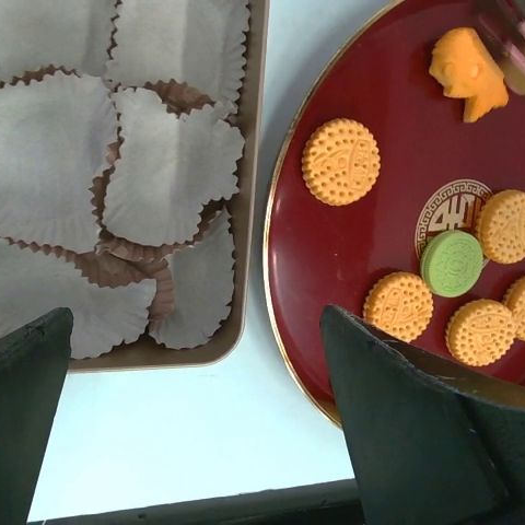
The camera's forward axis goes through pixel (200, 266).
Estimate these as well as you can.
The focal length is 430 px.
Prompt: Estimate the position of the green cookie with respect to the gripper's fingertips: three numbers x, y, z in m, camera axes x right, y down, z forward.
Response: 0.167, -0.023, 0.127

